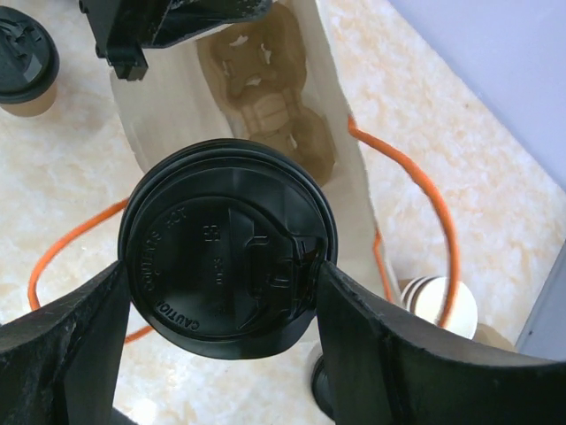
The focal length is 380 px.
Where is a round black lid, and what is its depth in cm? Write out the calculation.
Pixel: (228, 236)
Opposite edges: (185, 349), (265, 147)
Size in the image = √((265 - 185)² + (349 - 147)²) = 217 px
True size ≈ 8.4 cm
Depth = focal length × true size / size in the image = 380 × 8.4 / 217 = 14.7 cm
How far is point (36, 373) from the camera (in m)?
0.072
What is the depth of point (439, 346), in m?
0.071
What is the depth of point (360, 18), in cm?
59.0
